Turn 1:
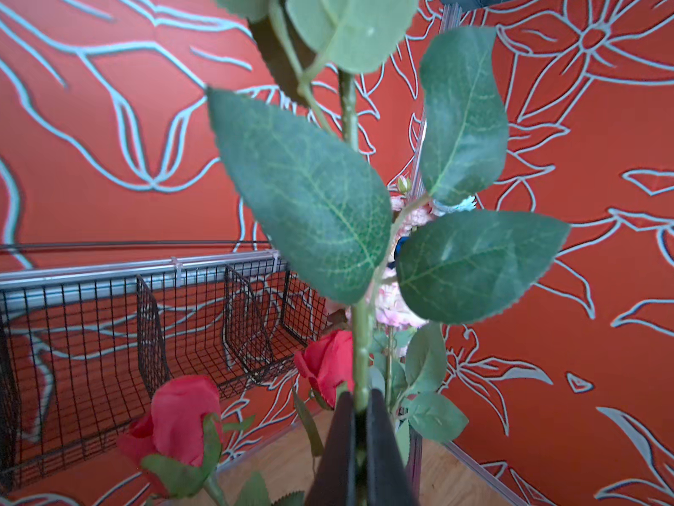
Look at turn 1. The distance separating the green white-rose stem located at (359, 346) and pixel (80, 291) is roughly 15.6 inches.
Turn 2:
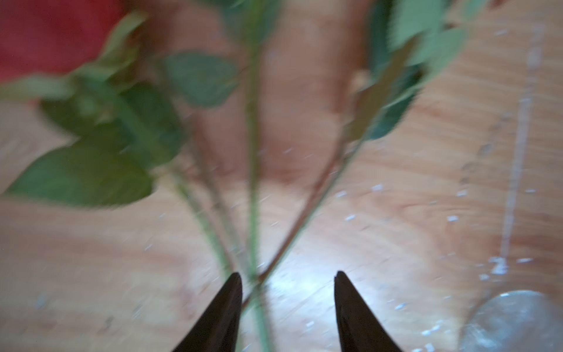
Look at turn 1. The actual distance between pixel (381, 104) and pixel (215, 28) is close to 13.2 inches.
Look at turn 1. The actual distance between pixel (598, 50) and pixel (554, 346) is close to 20.6 inches.
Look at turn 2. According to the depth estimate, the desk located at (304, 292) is 6.0 inches from the camera.
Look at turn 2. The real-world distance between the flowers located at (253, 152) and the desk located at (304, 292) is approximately 4.2 inches.
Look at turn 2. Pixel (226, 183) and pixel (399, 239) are 5.3 inches apart.
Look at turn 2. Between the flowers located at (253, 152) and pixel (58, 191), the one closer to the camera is pixel (58, 191).
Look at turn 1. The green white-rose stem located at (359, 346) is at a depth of 3.2 inches.
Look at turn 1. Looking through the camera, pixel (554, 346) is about 21.5 inches away.
